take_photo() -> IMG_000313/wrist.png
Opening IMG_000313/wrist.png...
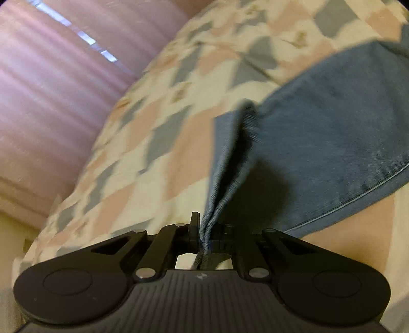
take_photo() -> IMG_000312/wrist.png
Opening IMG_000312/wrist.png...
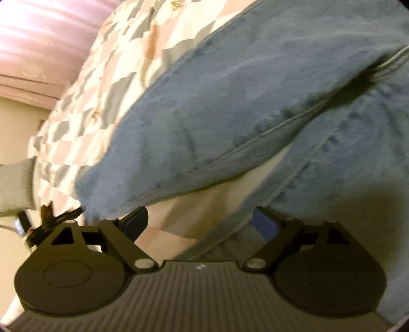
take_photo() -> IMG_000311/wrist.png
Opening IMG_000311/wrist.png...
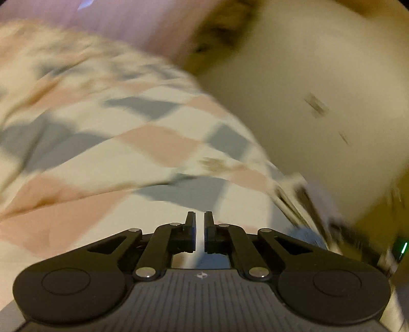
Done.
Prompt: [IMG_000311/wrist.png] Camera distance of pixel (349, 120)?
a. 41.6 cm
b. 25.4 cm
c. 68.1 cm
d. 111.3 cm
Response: d

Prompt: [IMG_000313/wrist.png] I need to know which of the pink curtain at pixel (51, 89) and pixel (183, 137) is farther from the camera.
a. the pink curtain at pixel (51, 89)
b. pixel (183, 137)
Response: a

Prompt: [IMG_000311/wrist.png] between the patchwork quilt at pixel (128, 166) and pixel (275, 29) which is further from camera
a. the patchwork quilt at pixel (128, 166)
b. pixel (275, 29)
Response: b

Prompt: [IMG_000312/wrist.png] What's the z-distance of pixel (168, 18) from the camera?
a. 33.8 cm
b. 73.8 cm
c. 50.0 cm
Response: a

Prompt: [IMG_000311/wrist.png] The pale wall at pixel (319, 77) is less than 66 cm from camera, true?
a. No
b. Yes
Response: a

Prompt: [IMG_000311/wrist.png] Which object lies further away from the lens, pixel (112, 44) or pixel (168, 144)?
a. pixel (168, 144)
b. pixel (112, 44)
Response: b

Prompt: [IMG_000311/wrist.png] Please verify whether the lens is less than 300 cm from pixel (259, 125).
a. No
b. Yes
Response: b

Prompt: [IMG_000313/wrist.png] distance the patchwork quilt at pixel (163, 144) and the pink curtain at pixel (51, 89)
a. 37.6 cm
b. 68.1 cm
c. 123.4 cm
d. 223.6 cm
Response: c

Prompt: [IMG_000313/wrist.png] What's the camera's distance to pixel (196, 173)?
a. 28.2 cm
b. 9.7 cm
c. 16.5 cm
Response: a

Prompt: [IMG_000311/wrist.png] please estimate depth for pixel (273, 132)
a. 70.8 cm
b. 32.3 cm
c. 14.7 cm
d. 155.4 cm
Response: d

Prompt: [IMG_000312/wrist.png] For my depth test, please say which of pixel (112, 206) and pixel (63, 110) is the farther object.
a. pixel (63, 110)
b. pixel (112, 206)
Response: a

